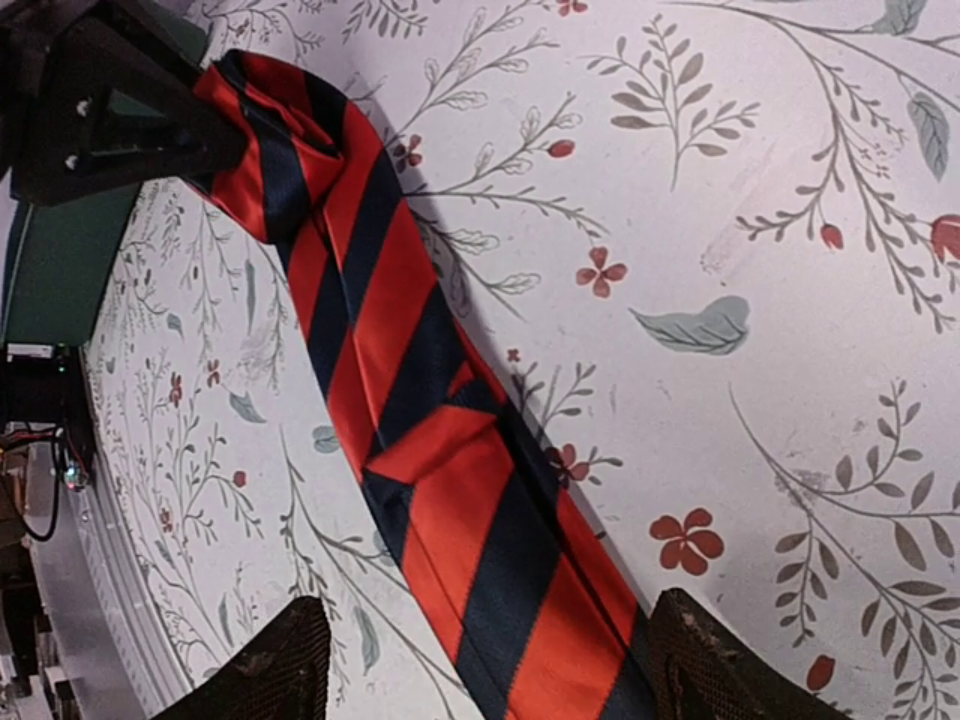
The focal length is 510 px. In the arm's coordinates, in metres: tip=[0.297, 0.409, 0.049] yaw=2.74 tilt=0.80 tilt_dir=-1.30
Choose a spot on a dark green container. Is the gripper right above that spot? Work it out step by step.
Dark green container: pixel (62, 251)
Where the gripper would land: (544, 587)
Error right in the image ≈ -0.367 m
Error up in the image ≈ 0.169 m
Image right, in the arm's axes = (cos(yaw), sin(yaw)) = (cos(2.74), sin(2.74)) = (-0.920, 0.391)
Image up, in the arm's axes = (-sin(yaw), cos(yaw)) = (-0.391, -0.920)
Move = error right × image right + error up × image up = -0.367 × (-0.920, 0.391) + 0.169 × (-0.391, -0.920) = (0.272, -0.299) m
Target = tip + move = (0.297, 0.409) + (0.272, -0.299) = (0.569, 0.110) m
Length of the move = √(0.272² + (-0.299)²) = 0.404 m
Lined up (within 0.02 m)? 0.404 ≥ 0.02, so no
